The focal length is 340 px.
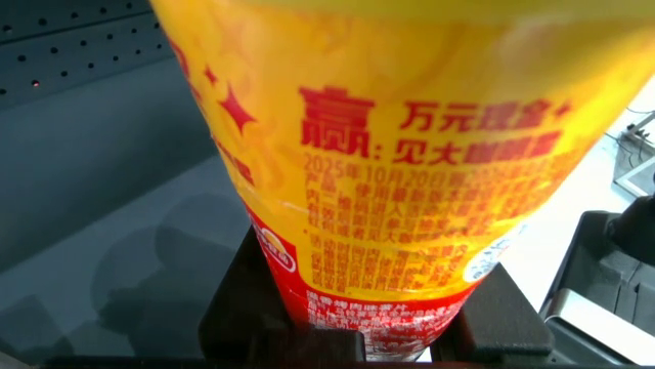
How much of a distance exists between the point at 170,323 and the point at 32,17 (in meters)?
0.260

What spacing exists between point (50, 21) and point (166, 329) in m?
0.265

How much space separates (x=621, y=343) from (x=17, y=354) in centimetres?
55.3

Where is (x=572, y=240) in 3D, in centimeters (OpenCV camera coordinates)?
(38.0, 8.2, 52.2)

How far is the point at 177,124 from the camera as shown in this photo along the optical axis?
331 mm

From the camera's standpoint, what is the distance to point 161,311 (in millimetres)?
224

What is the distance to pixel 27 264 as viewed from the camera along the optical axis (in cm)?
21.6

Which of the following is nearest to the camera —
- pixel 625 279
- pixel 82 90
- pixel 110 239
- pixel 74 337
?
pixel 74 337

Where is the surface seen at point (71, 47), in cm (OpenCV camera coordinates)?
(-22.7, -12.4, 29.7)

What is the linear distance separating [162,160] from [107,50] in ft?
0.419

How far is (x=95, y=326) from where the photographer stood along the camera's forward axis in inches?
8.16

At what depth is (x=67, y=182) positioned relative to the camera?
25.9 cm

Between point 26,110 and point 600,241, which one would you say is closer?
point 26,110

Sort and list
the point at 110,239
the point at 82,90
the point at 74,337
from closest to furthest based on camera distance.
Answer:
1. the point at 74,337
2. the point at 110,239
3. the point at 82,90

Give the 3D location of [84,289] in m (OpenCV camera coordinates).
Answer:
(-0.158, 0.066, 0.218)

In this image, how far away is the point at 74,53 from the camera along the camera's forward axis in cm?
30.2

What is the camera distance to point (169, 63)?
1.250 ft

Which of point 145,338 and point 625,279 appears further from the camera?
point 625,279

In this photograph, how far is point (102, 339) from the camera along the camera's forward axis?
8.04 inches

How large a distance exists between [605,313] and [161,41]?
0.607 m

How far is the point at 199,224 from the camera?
271 millimetres

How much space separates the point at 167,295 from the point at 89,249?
0.064m

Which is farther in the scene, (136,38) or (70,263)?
(136,38)
